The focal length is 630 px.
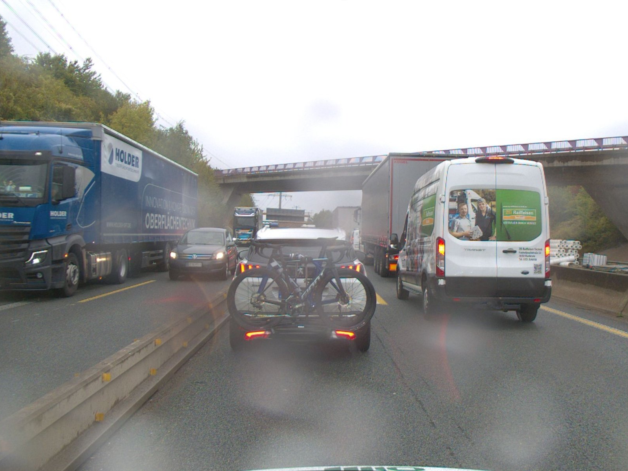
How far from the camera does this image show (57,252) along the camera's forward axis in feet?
47.5

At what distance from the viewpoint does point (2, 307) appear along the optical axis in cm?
1264

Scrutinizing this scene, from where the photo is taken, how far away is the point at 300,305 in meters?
6.93

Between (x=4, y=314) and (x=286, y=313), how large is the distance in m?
7.13

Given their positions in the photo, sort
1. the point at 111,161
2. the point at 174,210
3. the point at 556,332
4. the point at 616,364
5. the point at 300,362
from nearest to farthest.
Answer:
the point at 300,362 → the point at 616,364 → the point at 556,332 → the point at 111,161 → the point at 174,210

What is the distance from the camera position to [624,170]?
5322cm

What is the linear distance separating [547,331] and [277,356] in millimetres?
5214

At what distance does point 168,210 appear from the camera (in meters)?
23.4

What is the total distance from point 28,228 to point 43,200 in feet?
2.22

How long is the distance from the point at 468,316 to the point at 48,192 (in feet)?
38.0

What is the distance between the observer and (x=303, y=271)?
730cm

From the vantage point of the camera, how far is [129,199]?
18.7m

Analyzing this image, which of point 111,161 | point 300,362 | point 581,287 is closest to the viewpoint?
point 300,362

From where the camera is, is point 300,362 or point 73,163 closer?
point 300,362

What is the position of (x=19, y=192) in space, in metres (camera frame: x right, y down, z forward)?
(-6.65, -0.93, 14.63)

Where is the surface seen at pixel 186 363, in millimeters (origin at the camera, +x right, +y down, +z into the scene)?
(-1435, 1372, 7228)

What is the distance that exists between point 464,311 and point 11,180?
1160 centimetres

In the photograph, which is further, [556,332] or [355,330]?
[556,332]

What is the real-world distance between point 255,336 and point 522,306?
5.22 metres

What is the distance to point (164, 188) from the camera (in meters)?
22.8

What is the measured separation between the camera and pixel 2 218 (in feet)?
47.4

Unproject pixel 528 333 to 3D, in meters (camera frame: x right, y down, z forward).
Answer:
(3.43, 1.48, 9.98)

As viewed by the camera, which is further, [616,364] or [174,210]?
[174,210]
